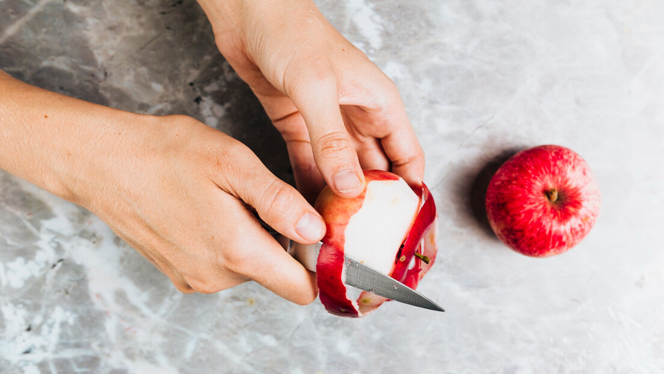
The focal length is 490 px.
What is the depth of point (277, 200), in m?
0.238
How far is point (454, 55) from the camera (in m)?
0.343
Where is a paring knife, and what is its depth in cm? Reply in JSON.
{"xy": [362, 276], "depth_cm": 25.6}
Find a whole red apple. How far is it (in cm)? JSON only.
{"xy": [542, 201], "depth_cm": 30.0}
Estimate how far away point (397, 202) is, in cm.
26.1
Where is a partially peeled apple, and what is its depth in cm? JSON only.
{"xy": [375, 239], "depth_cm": 25.6}
